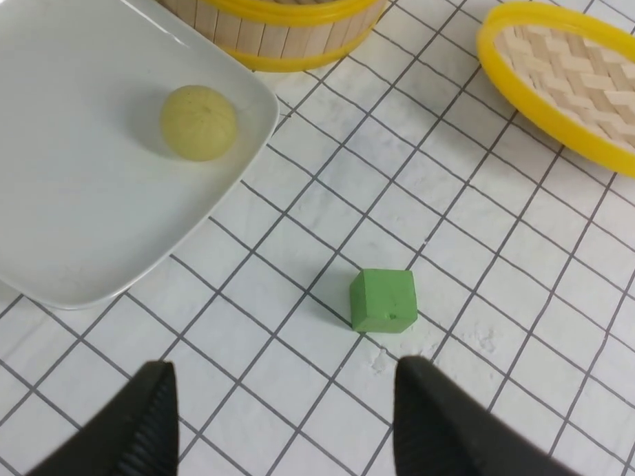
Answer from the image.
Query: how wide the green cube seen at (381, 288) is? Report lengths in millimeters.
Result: Around 43 mm, I'd say.
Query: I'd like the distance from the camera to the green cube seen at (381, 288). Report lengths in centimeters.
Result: Looks like 40.6 cm.
